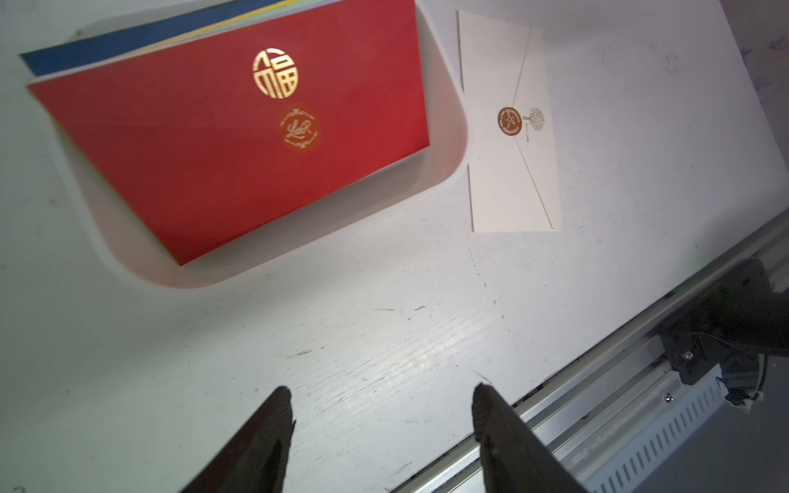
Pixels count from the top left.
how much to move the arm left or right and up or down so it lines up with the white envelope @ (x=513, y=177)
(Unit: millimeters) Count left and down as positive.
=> -129, -15
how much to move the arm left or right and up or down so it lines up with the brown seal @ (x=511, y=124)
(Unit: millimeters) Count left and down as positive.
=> -129, -61
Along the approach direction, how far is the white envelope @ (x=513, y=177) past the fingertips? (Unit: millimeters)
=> 224
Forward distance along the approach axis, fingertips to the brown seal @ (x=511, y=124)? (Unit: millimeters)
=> 254
